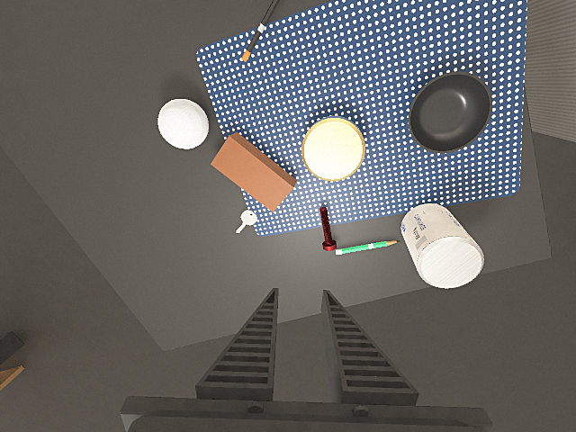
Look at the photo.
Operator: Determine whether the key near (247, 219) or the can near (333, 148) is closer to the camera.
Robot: The nearer one is the can.
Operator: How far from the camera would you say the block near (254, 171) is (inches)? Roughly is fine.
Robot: Maybe 16 in.
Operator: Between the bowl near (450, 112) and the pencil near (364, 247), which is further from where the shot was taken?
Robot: The pencil is deeper.
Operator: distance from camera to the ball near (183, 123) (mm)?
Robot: Somewhere near 374 mm.
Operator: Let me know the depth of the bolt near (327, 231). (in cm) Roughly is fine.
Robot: 46 cm from the camera.
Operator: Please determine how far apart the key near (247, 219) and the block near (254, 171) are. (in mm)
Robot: Around 100 mm.
